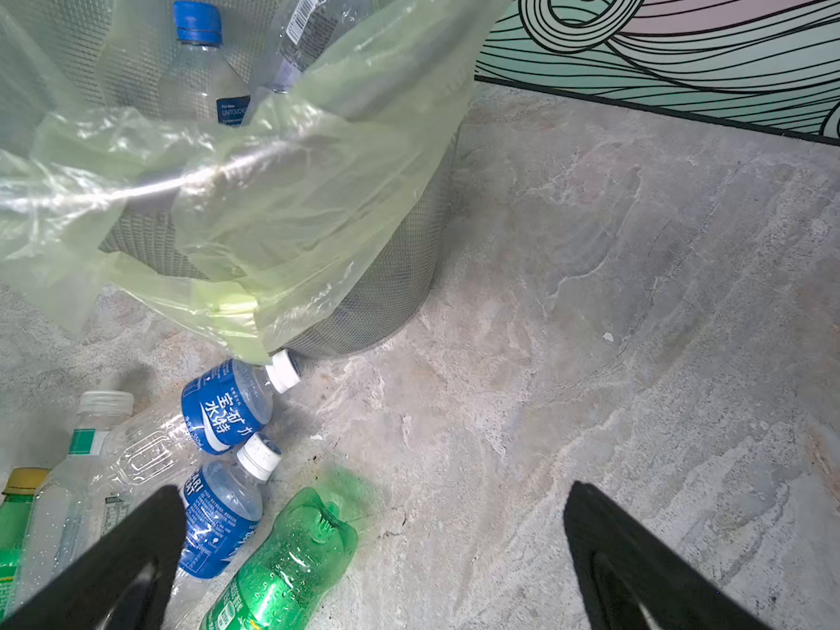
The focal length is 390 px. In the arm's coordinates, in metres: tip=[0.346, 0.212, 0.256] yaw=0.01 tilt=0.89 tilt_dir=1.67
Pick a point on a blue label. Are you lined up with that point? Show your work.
Blue label: pixel (222, 424)
Spot straight below the gripper: (403, 479)
Error right in the image ≈ -0.137 m
Error up in the image ≈ 0.038 m
Image right, in the arm's axes = (cos(yaw), sin(yaw)) = (cos(0.01), sin(0.01)) = (1.000, 0.010)
Image up, in the arm's axes = (-sin(yaw), cos(yaw)) = (-0.010, 1.000)
Move = error right × image right + error up × image up = -0.137 × (1.000, 0.010) + 0.038 × (-0.010, 1.000) = (-0.137, 0.037) m
New position = tip + move = (0.346, 0.212) + (-0.137, 0.037) = (0.209, 0.249) m
Distance to move = √((-0.137)² + 0.037²) = 0.142 m
Lined up (within 0.02 m)? 0.142 ≥ 0.02, so no
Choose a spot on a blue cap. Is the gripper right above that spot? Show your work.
Blue cap: pixel (195, 14)
Spot straight below the gripper: (403, 479)
Error right in the image ≈ -0.121 m
Error up in the image ≈ 0.270 m
Image right, in the arm's axes = (cos(yaw), sin(yaw)) = (cos(0.01), sin(0.01)) = (1.000, 0.010)
Image up, in the arm's axes = (-sin(yaw), cos(yaw)) = (-0.010, 1.000)
Move = error right × image right + error up × image up = -0.121 × (1.000, 0.010) + 0.270 × (-0.010, 1.000) = (-0.124, 0.269) m
New position = tip + move = (0.346, 0.212) + (-0.124, 0.269) = (0.222, 0.481) m
Distance to move = √((-0.124)² + 0.269²) = 0.296 m
Lined up (within 0.02 m)? 0.296 ≥ 0.02, so no
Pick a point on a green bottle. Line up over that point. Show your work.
Green bottle: pixel (298, 564)
Spot straight below the gripper: (403, 479)
Error right in the image ≈ -0.071 m
Error up in the image ≈ -0.047 m
Image right, in the arm's axes = (cos(yaw), sin(yaw)) = (cos(0.01), sin(0.01)) = (1.000, 0.010)
Image up, in the arm's axes = (-sin(yaw), cos(yaw)) = (-0.010, 1.000)
Move = error right × image right + error up × image up = -0.071 × (1.000, 0.010) + (-0.047) × (-0.010, 1.000) = (-0.071, -0.048) m
New position = tip + move = (0.346, 0.212) + (-0.071, -0.048) = (0.275, 0.164) m
Distance to move = √((-0.071)² + (-0.048)²) = 0.086 m
Already lined up (within 0.02 m)? 0.086 ≥ 0.02, so no
